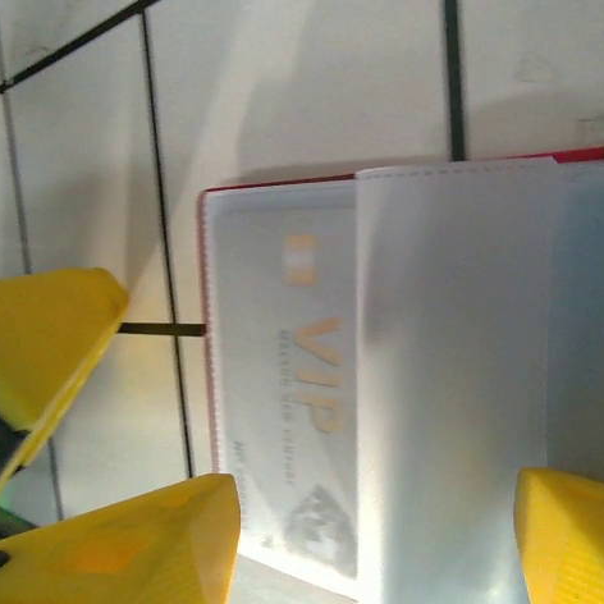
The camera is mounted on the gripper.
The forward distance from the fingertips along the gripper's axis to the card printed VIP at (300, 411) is 3 cm.
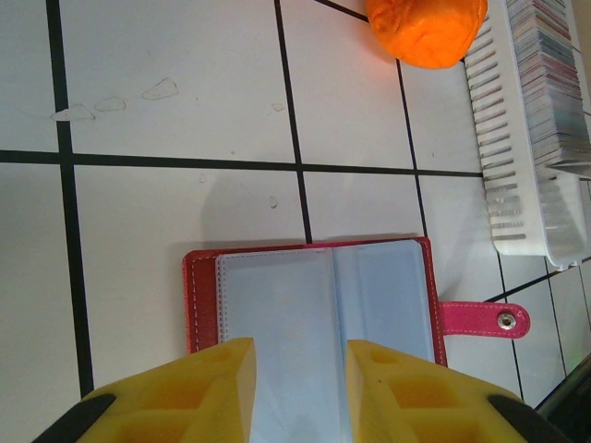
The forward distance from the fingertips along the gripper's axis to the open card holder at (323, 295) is 7 cm.
